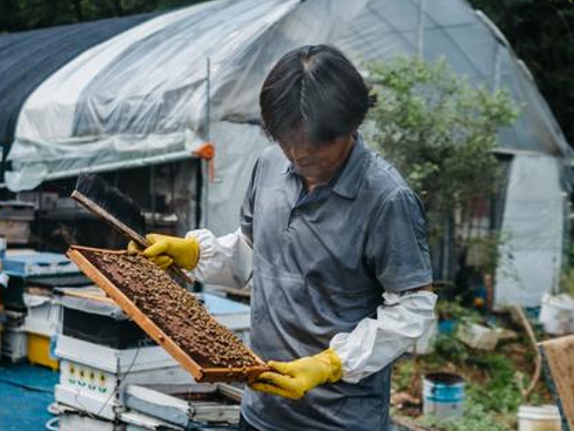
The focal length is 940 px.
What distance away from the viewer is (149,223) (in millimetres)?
10680

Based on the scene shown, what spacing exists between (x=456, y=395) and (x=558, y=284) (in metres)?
6.07

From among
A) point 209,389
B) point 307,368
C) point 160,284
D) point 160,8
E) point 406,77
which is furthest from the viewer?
point 160,8

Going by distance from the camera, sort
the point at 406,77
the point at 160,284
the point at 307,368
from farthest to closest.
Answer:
the point at 406,77 > the point at 160,284 > the point at 307,368

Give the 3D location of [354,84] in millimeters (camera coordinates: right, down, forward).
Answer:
(193, -372, 2685)

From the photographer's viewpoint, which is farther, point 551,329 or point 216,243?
point 551,329

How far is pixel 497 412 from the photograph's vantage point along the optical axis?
7893mm

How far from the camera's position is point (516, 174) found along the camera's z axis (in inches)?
502

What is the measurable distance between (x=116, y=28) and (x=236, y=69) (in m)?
4.62

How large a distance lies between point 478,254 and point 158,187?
407 cm

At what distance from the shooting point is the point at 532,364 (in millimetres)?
9800

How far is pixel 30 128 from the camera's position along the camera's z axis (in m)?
11.9

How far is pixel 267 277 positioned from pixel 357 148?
49 centimetres

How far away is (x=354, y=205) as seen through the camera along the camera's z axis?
2.78 metres

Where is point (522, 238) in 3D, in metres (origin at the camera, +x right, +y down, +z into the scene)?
(3.26, 0.33, 12.91)

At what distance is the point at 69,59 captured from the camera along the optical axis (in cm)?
1302

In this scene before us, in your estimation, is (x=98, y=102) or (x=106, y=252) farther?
(x=98, y=102)

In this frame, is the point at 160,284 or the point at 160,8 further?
the point at 160,8

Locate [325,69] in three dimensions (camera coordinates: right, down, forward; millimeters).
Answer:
(108, -408, 2644)

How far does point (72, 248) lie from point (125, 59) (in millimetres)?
9078

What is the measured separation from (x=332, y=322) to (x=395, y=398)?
17.1 feet

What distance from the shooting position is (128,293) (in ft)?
9.14

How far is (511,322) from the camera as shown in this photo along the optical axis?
1193 cm
